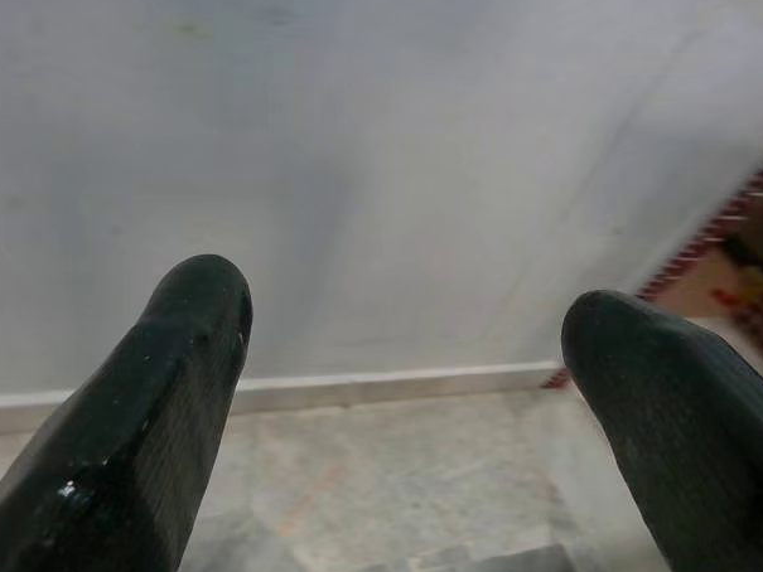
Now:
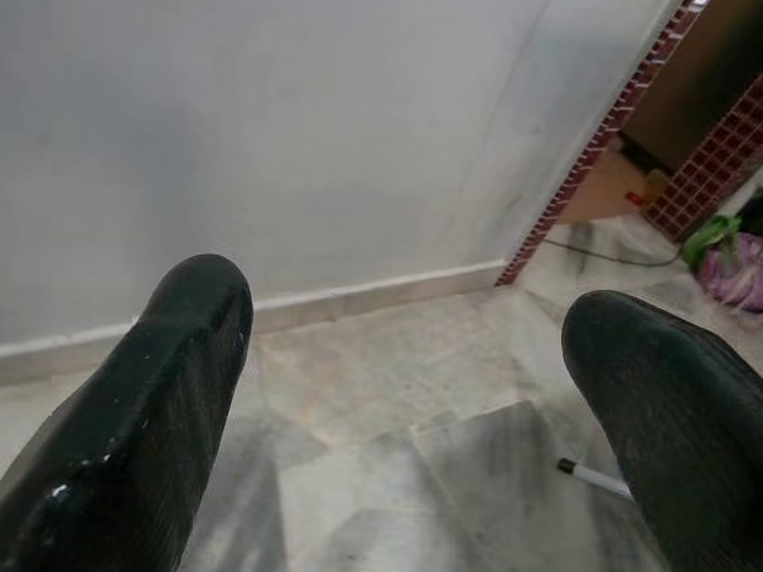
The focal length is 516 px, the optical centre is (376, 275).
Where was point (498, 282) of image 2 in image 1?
[547, 385]
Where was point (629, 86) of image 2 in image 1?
[742, 194]
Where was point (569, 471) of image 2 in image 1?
out of view
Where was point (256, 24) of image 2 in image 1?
[275, 92]
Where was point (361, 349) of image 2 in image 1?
[371, 449]
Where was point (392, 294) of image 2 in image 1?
[419, 386]
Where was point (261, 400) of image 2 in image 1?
[243, 498]
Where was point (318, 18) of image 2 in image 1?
[354, 90]
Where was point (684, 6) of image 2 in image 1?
out of view
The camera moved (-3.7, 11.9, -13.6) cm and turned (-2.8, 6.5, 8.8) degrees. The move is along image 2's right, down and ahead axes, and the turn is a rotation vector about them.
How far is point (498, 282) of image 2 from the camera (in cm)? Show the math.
In image 1: (547, 385)
Lens distortion: small
Without the rotation = (547, 385) rotated by (2.8, -6.5, -8.8) degrees = (495, 334)
Shift in y = 334 − 282 = 52 px
Pixels from centre = 334 − 275 = 59 px
Depth = (focal length × move down − pixels from centre × move ahead) ÷ shift = (516 × 11.9 − 59 × (-13.6)) ÷ 52 = (6140.4 − (-802.4)) ÷ 52 = 6942.8 ÷ 52 = 133.5 cm
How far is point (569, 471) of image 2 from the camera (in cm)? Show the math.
In image 1: out of view, so can't triangulate
Estimated depth ≈ 100.2 cm
